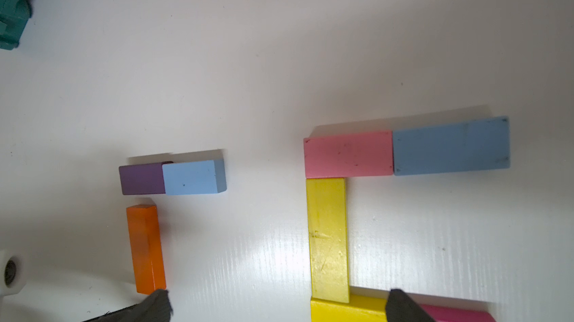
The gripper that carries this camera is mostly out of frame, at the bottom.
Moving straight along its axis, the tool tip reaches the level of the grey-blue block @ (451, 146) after 3 inches.
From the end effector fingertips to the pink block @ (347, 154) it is 4 inches.
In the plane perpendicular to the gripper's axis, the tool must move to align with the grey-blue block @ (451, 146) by 4 inches right and 2 inches up.
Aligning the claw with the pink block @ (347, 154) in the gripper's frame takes 2 inches right and 1 inch up.
